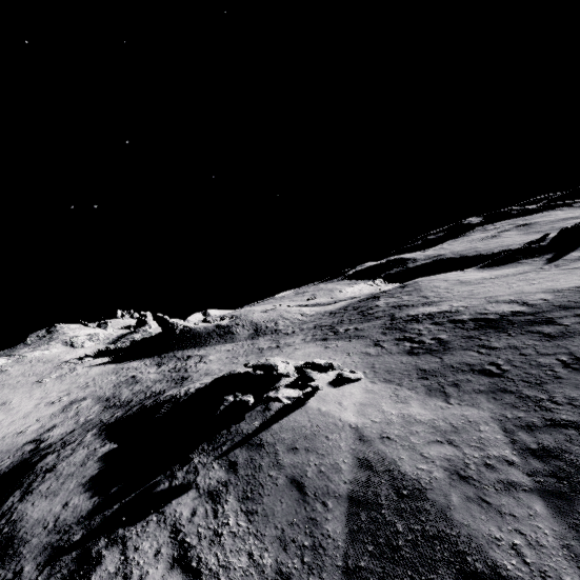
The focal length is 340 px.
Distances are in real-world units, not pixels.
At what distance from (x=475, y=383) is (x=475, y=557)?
6.42 metres

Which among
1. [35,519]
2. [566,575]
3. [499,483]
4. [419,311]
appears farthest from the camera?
[419,311]

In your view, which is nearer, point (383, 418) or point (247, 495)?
point (247, 495)

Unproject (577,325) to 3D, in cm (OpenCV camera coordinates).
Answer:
(1101, 144, 1308)

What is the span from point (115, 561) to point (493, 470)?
901 centimetres

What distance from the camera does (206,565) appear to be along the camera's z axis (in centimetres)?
715

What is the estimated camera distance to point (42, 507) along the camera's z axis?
10885 mm

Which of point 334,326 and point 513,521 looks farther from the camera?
point 334,326

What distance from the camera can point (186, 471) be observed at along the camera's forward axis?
1040cm

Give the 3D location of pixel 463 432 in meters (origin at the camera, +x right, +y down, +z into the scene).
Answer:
(4.75, 3.93, 9.14)

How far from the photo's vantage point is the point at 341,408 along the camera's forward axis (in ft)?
38.9

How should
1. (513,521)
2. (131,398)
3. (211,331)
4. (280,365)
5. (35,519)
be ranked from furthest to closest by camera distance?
(211,331)
(131,398)
(280,365)
(35,519)
(513,521)

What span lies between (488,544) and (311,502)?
12.8 feet

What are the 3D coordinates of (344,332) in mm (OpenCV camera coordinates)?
(3939, 3152, 24155)

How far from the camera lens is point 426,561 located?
6159 mm

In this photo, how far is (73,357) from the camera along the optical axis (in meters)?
48.2

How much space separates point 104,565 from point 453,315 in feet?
62.0

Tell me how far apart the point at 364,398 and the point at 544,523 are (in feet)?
21.5

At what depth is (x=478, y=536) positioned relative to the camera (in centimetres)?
625

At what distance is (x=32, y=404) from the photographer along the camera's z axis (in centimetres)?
2983

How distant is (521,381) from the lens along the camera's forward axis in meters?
10.6

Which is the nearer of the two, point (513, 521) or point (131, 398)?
point (513, 521)

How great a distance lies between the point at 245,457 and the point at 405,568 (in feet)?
18.6
